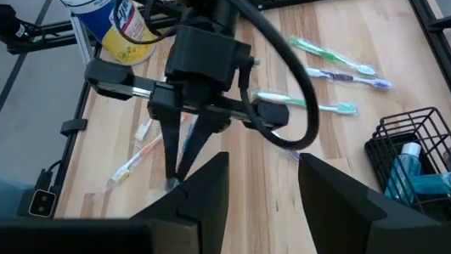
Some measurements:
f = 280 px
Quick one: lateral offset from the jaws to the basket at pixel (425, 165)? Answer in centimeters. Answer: 27.2 centimeters to the right
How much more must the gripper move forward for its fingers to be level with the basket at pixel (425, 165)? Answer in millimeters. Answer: 264 millimeters
